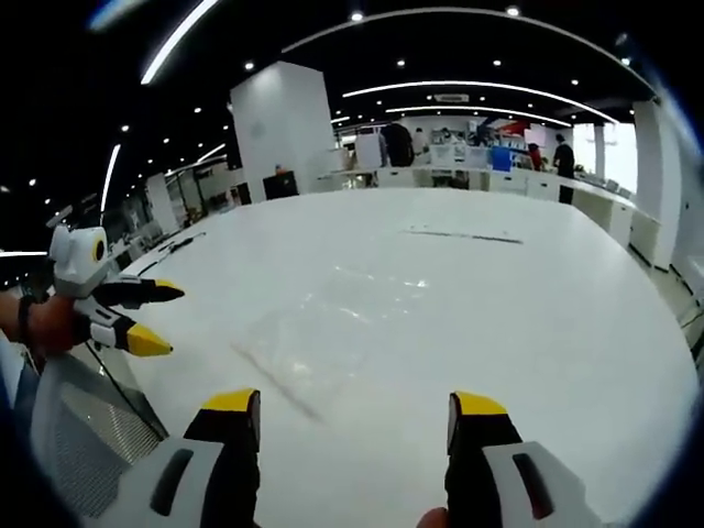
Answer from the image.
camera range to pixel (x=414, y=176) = 2.09 m
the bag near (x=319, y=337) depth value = 0.27 m
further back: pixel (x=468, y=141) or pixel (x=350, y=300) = pixel (x=468, y=141)
